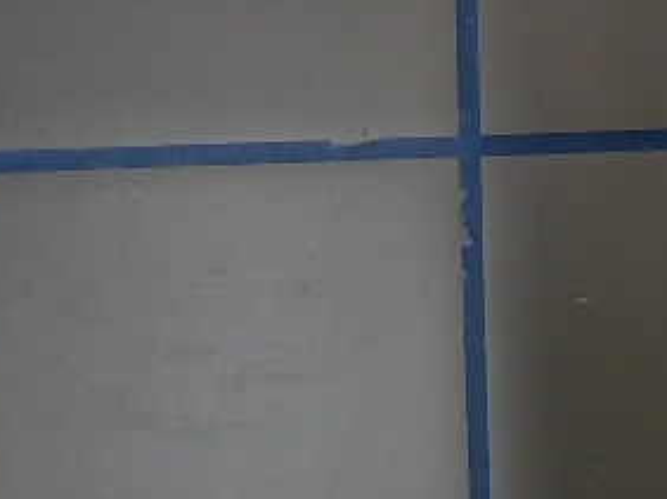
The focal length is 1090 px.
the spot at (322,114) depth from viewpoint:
50.6 cm
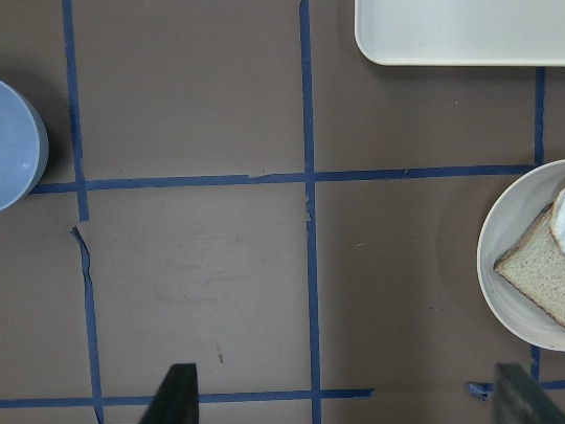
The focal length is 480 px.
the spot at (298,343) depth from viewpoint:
53.3 cm
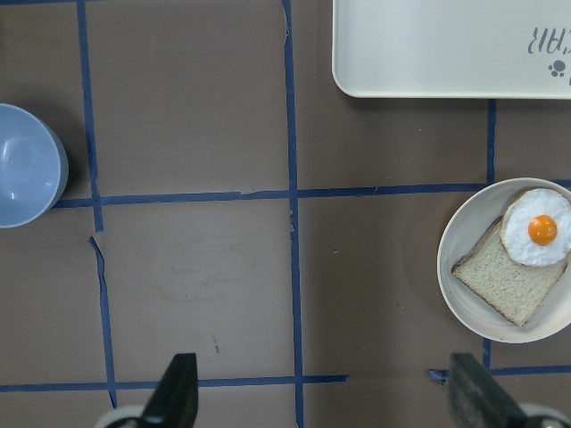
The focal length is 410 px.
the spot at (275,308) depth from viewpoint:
52.2 cm
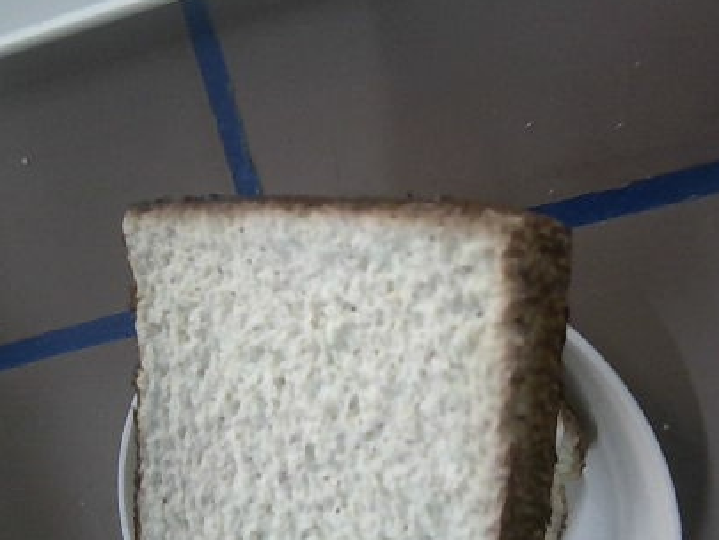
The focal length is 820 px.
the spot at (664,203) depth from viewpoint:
25.6 cm
